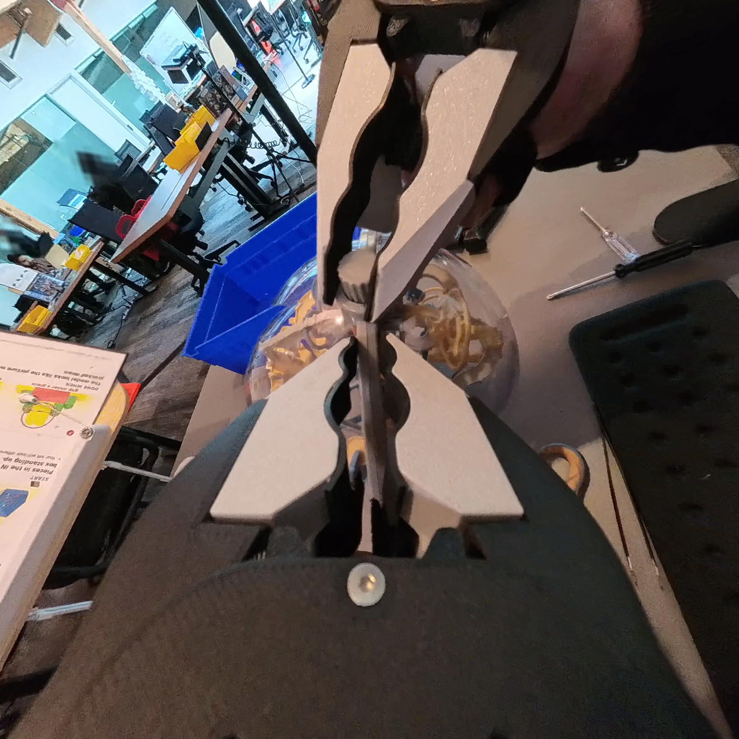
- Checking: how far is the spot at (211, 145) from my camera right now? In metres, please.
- It's 2.076 m away.
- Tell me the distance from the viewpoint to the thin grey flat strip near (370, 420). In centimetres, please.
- Close to 13.4 cm.
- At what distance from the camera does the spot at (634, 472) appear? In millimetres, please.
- Around 207 mm.
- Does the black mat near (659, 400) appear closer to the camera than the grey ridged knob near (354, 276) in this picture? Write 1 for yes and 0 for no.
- 0
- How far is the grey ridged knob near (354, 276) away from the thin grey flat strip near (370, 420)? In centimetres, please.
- My estimate is 6.2 cm.
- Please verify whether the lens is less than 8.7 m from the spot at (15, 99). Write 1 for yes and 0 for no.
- 1
